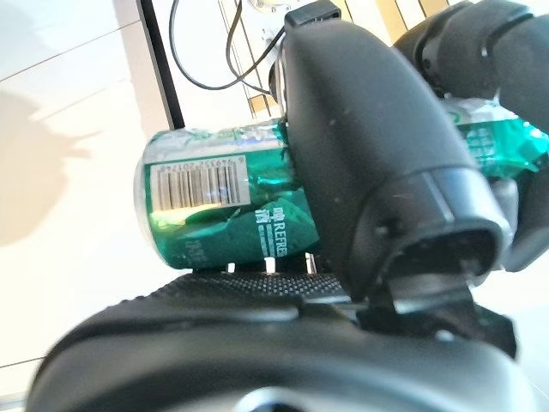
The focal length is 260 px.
> What's the range from the camera to pixel <171, 45> in cm? Tell me briefly.
About 34.4 cm.
> From the viewpoint of this shot, is pixel <408, 277> under 2.7 cm away? True or false?
False
> Could you work out the distance between pixel <171, 45> and pixel <177, 122> in cm? Tell me briefly.
roughly 10.2 cm
